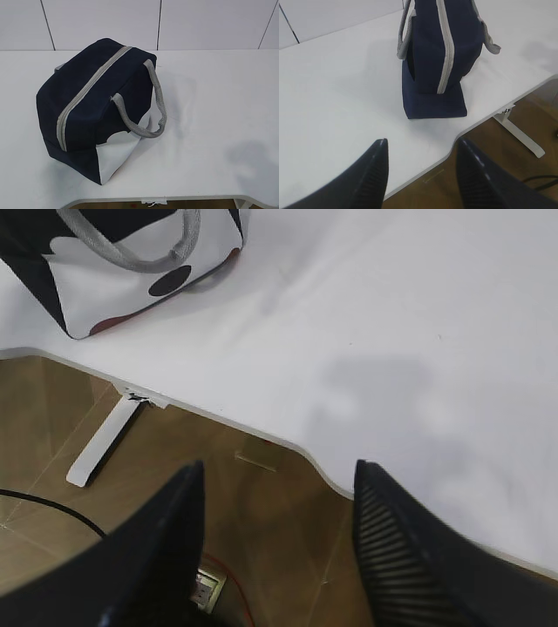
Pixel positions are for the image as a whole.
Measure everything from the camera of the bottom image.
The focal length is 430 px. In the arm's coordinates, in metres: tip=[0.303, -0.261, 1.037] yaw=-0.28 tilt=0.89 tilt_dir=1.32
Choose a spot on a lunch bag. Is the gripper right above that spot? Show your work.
Lunch bag: pixel (87, 296)
Where the gripper would land: (287, 604)
Offset right in the picture ≈ -0.192 m
Offset up in the picture ≈ 0.262 m
Picture right, in the arm's axes = (cos(yaw), sin(yaw)) = (cos(-0.28), sin(-0.28)) = (0.961, -0.276)
Picture up, in the arm's axes = (-sin(yaw), cos(yaw)) = (0.276, 0.961)
Move = offset right × picture right + offset up × picture up = -0.192 × (0.961, -0.276) + 0.262 × (0.276, 0.961) = (-0.112, 0.305) m
New position = tip + move = (0.303, -0.261) + (-0.112, 0.305) = (0.191, 0.044) m
Distance to move = √((-0.112)² + 0.305²) = 0.325 m
Lined up (within 0.02 m)? 0.325 ≥ 0.02, so no
